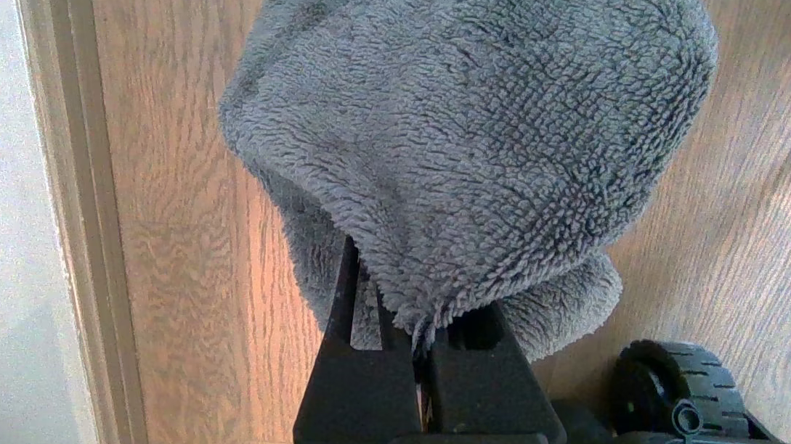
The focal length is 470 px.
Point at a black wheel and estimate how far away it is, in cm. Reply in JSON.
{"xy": [670, 381], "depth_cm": 45.5}
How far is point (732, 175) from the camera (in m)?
0.472
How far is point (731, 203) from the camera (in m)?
0.485
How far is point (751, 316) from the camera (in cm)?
54.5
